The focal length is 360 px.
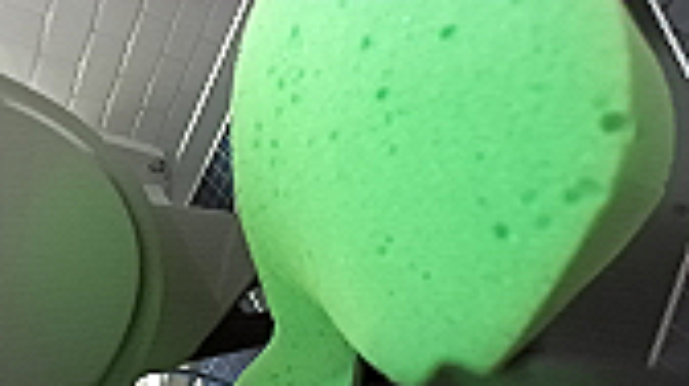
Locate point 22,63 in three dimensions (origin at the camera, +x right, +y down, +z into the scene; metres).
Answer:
(-0.659, -0.280, 0.750)

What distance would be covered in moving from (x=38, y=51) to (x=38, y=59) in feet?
0.059

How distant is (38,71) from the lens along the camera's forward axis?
0.773 m

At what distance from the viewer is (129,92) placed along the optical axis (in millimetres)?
897

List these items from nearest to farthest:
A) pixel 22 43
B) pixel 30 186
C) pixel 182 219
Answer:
1. pixel 30 186
2. pixel 182 219
3. pixel 22 43

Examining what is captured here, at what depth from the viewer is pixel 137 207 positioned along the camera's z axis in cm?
13.6

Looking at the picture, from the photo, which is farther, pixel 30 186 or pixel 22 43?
pixel 22 43

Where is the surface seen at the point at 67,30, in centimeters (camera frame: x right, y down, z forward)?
(-57.0, -35.3, 75.8)

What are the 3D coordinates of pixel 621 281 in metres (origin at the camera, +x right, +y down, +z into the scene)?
(0.261, 0.077, 0.323)

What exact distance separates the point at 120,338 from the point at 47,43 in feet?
2.974

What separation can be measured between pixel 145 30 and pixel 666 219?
99.3cm

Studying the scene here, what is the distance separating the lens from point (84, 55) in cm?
80.2

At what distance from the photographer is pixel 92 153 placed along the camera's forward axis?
0.420ft

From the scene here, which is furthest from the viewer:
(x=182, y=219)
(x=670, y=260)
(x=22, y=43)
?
(x=22, y=43)

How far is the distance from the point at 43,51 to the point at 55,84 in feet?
0.240

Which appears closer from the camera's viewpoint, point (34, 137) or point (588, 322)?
point (34, 137)

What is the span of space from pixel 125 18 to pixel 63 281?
899mm

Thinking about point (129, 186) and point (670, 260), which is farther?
point (670, 260)

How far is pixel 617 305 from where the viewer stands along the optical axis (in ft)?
1.064

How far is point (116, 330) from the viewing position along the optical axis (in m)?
0.121

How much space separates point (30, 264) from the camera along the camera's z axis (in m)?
0.108

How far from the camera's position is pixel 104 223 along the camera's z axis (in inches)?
4.88

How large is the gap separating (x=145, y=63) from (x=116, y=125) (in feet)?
0.590
